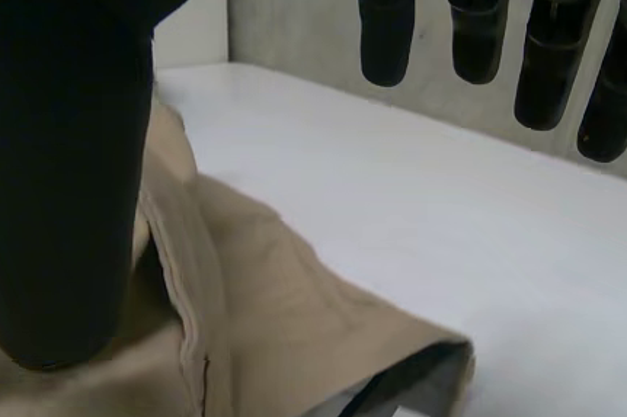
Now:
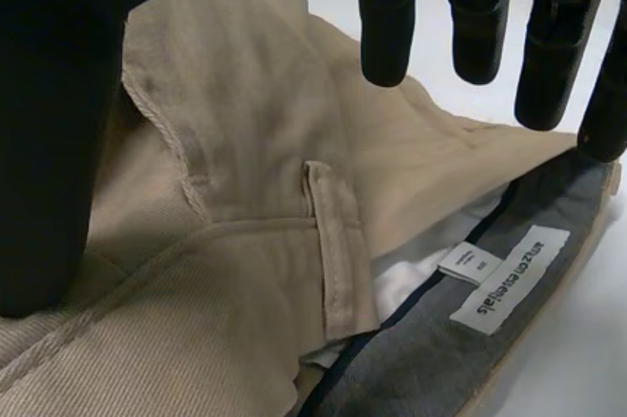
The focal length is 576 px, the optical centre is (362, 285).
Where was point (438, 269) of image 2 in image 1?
out of view
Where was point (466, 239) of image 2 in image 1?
out of view
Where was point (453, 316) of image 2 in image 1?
out of view
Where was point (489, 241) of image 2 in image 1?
out of view
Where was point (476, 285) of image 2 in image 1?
out of view
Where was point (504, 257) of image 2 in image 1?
out of view
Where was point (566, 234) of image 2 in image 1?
out of view
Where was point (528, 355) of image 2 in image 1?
out of view
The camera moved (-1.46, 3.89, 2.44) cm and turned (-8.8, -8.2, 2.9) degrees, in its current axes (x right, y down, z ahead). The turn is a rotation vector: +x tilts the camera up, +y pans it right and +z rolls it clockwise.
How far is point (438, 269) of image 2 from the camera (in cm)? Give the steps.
In image 1: out of view, so can't triangulate
Depth by eye ≈ 22.4 cm
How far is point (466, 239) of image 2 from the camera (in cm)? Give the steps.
In image 1: out of view, so can't triangulate
Depth by eye ≈ 23.7 cm
